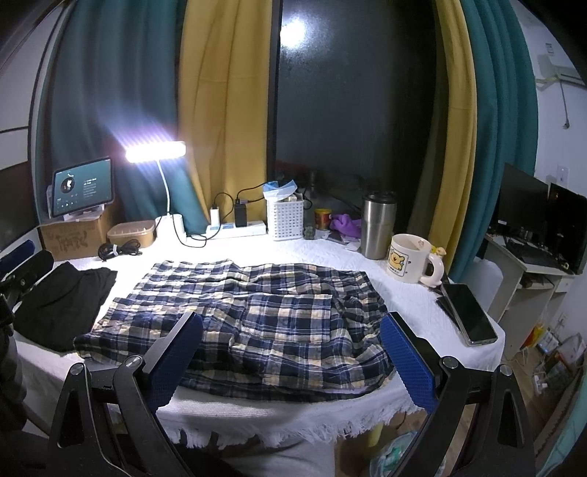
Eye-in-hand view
At what distance from the camera does point [328, 105] appear? (Unit: cm) A rough figure will do.
64 centimeters

In terms of distance to the camera, which is greater: point [206, 166] or point [224, 364]?
point [206, 166]

what is distance of point [356, 411] to the camera
(Unit: cm) A rough figure will do.
22 centimeters

Point [189, 169] is less than 20 centimeters from camera, true? Reply YES or NO.
NO

